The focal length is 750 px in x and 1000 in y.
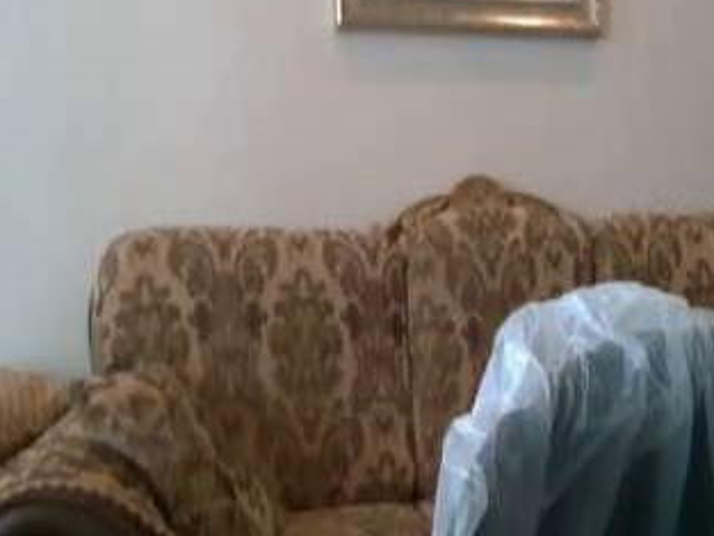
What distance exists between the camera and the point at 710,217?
6.979ft

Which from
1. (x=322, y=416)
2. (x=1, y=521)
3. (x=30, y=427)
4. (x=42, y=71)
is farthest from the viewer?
(x=42, y=71)

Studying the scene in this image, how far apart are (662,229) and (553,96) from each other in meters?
0.473

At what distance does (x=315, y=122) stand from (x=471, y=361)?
0.702m

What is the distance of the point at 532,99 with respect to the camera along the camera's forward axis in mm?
2312

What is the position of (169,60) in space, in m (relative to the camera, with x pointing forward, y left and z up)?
(2.116, 0.511, 0.424)

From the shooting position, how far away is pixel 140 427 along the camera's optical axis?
1.360m

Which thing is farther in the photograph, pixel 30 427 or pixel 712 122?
pixel 712 122

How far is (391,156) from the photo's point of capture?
223.2 centimetres

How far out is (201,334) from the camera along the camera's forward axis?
1807 mm

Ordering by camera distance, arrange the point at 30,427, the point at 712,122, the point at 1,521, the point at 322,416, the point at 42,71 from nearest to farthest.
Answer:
the point at 1,521, the point at 30,427, the point at 322,416, the point at 42,71, the point at 712,122

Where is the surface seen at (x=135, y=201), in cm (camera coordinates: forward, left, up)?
(210.0, 60.7, 13.3)

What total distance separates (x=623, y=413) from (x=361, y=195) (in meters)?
1.950

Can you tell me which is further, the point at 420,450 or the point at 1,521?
the point at 420,450

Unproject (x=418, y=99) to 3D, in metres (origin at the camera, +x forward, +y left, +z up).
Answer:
(2.246, -0.186, 0.376)

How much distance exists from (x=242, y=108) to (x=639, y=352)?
1.952m

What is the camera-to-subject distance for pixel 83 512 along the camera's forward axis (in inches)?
46.98

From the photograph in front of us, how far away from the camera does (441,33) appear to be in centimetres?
225.9

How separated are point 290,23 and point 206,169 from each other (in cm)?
39.4

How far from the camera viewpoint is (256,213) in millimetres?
2163

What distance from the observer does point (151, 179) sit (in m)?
2.108

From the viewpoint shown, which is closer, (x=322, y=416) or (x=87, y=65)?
(x=322, y=416)

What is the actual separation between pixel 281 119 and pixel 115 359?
2.374 ft
